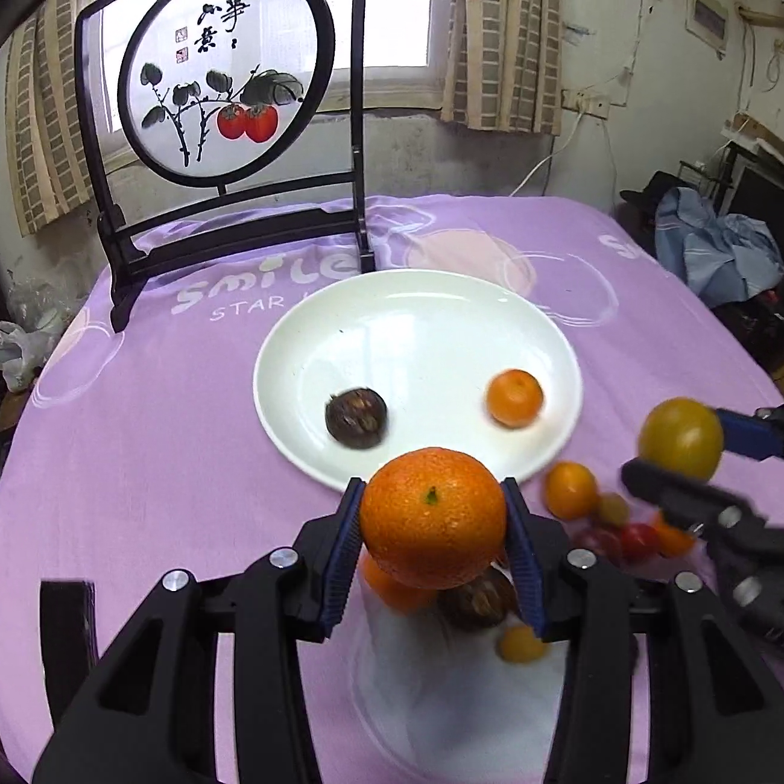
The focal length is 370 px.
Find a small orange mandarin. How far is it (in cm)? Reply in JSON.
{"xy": [513, 397], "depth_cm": 25.2}
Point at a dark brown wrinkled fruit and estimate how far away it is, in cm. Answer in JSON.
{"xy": [354, 417], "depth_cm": 24.1}
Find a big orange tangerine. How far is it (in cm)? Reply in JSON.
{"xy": [433, 515], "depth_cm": 9.3}
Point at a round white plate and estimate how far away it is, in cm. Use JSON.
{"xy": [418, 314], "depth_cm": 35.5}
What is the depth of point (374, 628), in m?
0.182
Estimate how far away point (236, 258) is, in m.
0.426
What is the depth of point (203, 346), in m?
0.318
